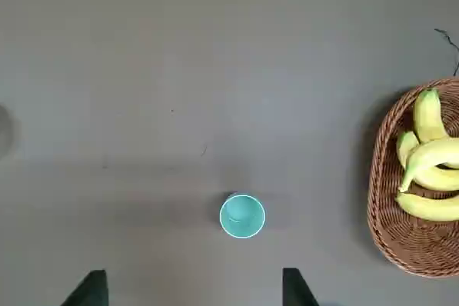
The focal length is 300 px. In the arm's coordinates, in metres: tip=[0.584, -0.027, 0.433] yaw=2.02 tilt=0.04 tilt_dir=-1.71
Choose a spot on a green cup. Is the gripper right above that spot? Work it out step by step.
Green cup: at (243, 215)
Where the gripper would land: (218, 174)
Offset right in the picture ~ 0.048 m
Offset up in the picture ~ -0.078 m
Picture right, in the arm's axes = (cos(yaw), sin(yaw)) = (cos(2.02), sin(2.02)) = (-0.434, 0.901)
Picture up, in the arm's axes = (-sin(yaw), cos(yaw)) = (-0.901, -0.434)
Move = offset right * picture right + offset up * picture up = 0.048 * (-0.434, 0.901) + (-0.078) * (-0.901, -0.434) = (0.049, 0.077) m
Goal = tip + move = (0.584, -0.027) + (0.049, 0.077) = (0.633, 0.050) m
Length of the move = sqrt(0.049**2 + 0.077**2) = 0.091 m
Lined up (within 0.02 m)? 0.091 >= 0.02, so no
